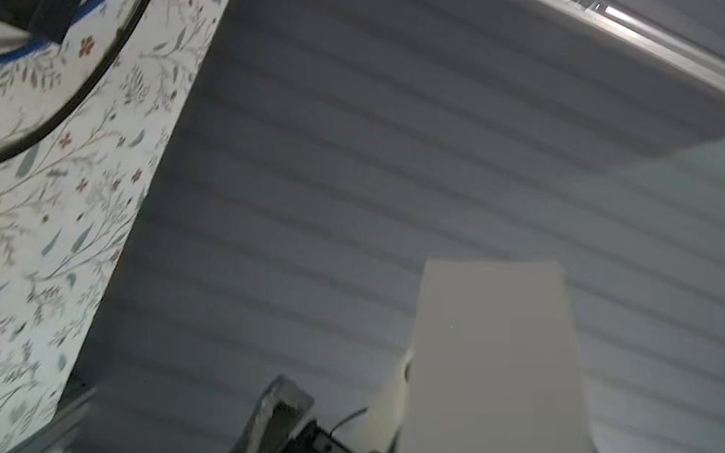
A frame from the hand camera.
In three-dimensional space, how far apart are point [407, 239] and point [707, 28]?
Straight line: 21.5 inches.
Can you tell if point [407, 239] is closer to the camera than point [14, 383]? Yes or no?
No
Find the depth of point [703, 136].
27.7 inches or so.
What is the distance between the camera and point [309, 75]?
Close to 28.9 inches.
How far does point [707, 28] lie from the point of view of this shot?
Close to 24.1 inches.
